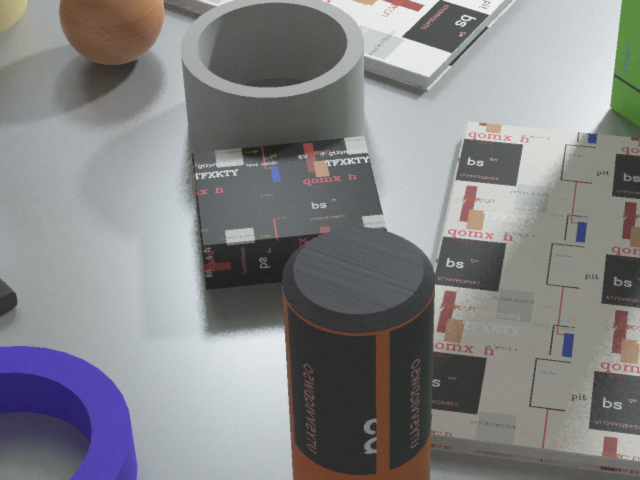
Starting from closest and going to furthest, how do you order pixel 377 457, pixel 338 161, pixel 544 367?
pixel 377 457, pixel 544 367, pixel 338 161

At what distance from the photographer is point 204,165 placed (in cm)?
77.9

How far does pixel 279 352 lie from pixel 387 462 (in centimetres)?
14.2

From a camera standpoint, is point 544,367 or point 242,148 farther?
point 242,148

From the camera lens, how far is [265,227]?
0.743 m

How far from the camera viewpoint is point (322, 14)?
841 millimetres

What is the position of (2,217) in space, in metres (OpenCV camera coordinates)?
(-0.155, -0.011, 0.796)

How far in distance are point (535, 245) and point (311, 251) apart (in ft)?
0.704

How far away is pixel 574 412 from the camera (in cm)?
67.6

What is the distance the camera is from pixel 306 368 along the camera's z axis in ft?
1.856

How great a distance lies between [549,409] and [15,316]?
24.6 cm

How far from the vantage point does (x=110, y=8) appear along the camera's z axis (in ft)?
2.796

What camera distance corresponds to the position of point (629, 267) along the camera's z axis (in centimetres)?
74.3

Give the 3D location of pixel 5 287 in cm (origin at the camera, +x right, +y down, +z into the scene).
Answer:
(-14.4, 2.2, 74.2)

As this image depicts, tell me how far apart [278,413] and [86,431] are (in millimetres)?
81

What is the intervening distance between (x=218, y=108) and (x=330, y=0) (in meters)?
0.150

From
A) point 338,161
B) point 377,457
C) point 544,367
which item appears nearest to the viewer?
point 377,457

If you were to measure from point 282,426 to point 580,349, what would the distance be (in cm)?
13.4

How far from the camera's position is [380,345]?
1.800 ft

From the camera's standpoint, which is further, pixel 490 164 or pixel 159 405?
pixel 490 164

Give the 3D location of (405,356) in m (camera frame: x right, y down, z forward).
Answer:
(0.029, 0.040, 0.558)

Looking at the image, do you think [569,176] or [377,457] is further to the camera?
[569,176]

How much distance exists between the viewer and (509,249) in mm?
754
